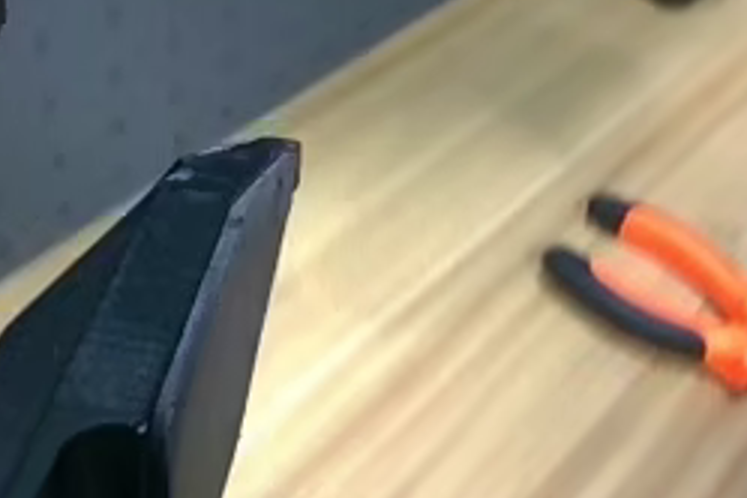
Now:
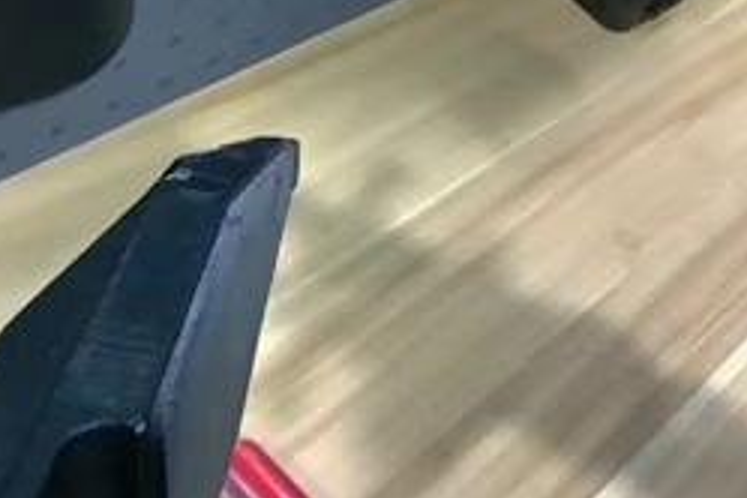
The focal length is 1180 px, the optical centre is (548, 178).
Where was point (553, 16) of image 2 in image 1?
[603, 1]
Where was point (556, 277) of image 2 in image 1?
[648, 286]
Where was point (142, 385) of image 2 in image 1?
on the gripper
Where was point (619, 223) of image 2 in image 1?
[711, 216]
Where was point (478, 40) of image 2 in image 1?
[526, 43]
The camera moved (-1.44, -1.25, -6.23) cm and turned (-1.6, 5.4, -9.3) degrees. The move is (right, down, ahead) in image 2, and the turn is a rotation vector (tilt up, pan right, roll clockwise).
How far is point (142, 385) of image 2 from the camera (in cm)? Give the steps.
Match in image 1: it moves with the camera, so can't triangulate
Estimated depth ≈ 8.3 cm
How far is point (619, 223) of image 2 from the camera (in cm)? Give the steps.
Match in image 1: (711, 216)
Lens distortion: small
With the camera's turn undone = (711, 216) rotated by (1.6, -5.4, 9.3) degrees = (594, 200)
Shift in x = 594 - 619 = -25 px
Pixels from centre = 594 - 548 = 46 px
Depth = (focal length · move right - pixels from centre · move ahead) / shift = (1180 · (-1.44) - 46 · (-6.23)) / (-25) = (-1699.2 - (-286.58)) / (-25) = -1412.62 / (-25) = 56.5 cm
